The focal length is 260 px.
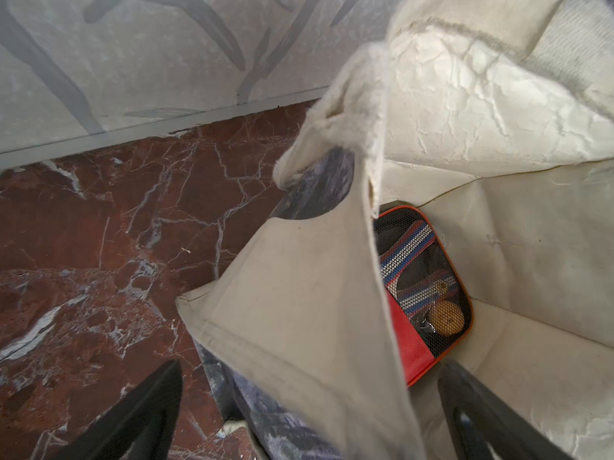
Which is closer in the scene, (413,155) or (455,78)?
(455,78)

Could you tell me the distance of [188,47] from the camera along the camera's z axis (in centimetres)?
30.3

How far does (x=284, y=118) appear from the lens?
1.340 ft

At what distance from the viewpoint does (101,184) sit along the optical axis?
0.325 metres

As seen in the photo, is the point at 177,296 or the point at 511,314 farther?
the point at 177,296

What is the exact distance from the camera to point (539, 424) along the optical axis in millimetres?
192

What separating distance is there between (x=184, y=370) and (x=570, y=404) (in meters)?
0.354

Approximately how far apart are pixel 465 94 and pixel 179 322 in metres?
0.345

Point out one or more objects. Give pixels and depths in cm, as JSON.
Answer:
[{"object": "tan ball", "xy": [446, 316], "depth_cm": 31.3}]

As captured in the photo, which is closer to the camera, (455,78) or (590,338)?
(455,78)

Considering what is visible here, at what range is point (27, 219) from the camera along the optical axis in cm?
29.9

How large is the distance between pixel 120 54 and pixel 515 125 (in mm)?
374

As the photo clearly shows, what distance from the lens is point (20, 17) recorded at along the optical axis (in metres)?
0.221

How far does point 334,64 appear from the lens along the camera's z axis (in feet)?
1.393

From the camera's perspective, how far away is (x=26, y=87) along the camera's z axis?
271mm

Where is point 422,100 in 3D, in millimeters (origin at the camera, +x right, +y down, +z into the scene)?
(76, -80, 168)

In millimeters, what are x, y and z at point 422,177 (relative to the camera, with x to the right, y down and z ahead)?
(133, -57, 296)

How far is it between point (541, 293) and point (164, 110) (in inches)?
19.17
